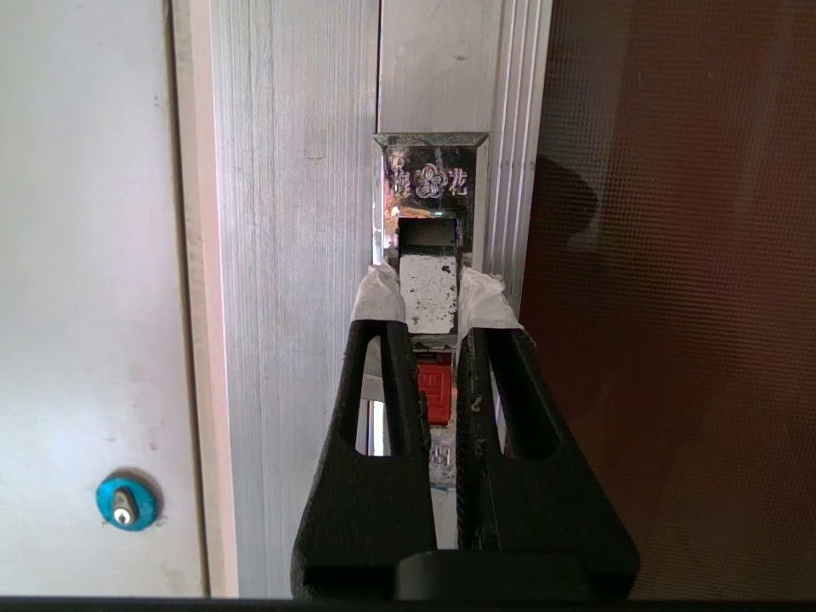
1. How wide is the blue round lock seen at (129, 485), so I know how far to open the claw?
The estimated width of the blue round lock seen at (129, 485) is 4.6 cm.
